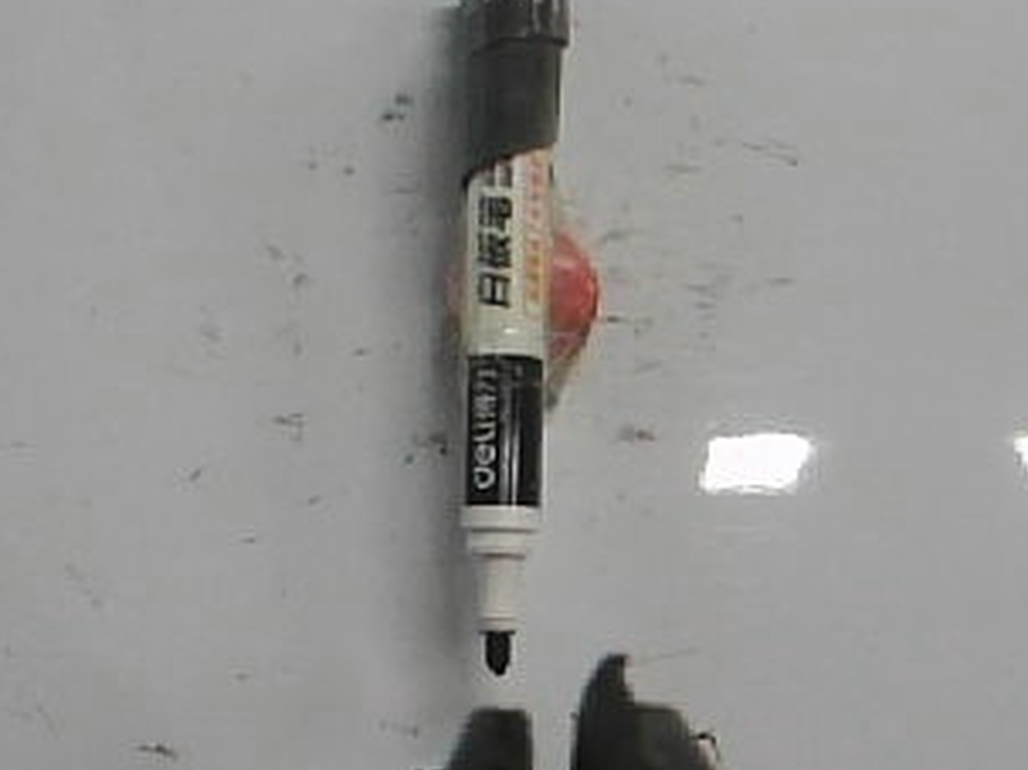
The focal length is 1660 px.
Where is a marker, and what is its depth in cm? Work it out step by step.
Position in the image: (517, 32)
Opposite edges: (461, 303), (546, 303)
Apparent size = 546 - 461 = 85 px
Real size ~ 1.6 cm
Depth = focal length * real size / apparent size = 1660 * 1.6 / 85 = 31.2 cm
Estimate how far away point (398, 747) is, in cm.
32.7
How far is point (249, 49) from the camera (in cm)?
33.3
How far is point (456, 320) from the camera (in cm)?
31.2
